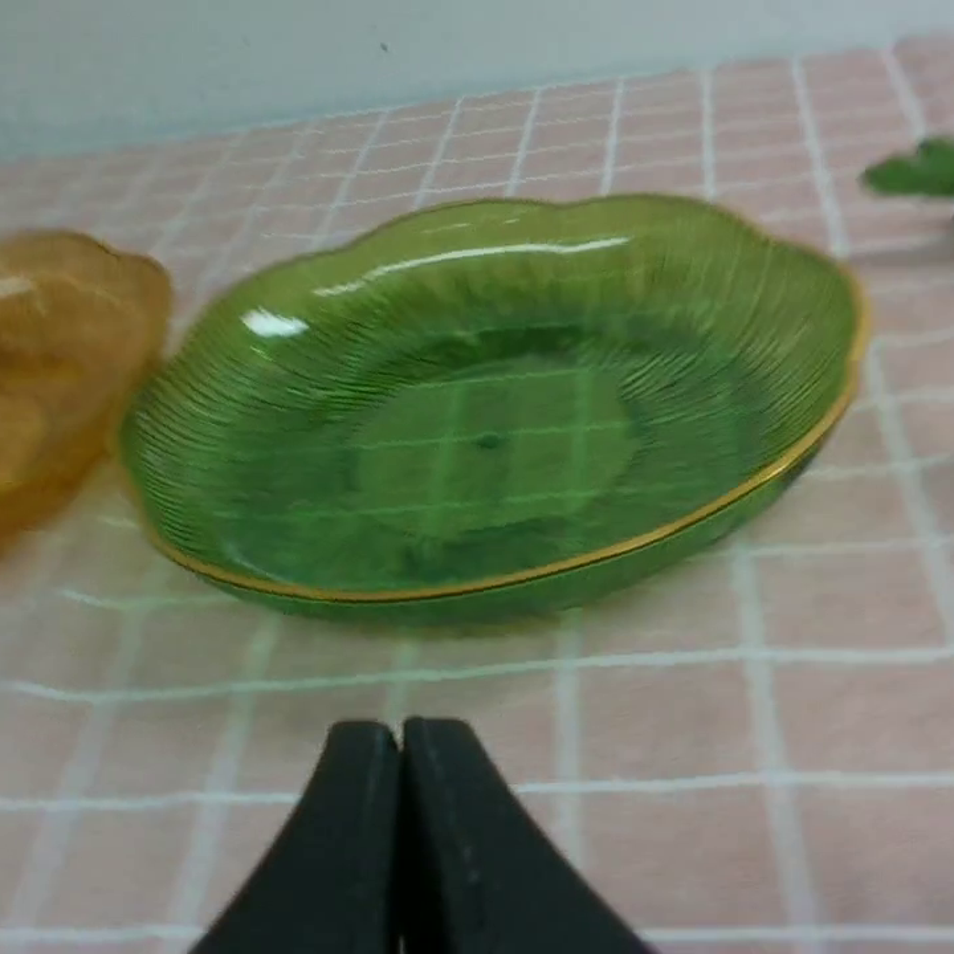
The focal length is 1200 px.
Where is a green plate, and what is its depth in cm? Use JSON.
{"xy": [490, 402], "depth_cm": 43.6}
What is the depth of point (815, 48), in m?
0.673
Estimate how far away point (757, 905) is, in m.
0.249
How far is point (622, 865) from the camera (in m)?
0.266
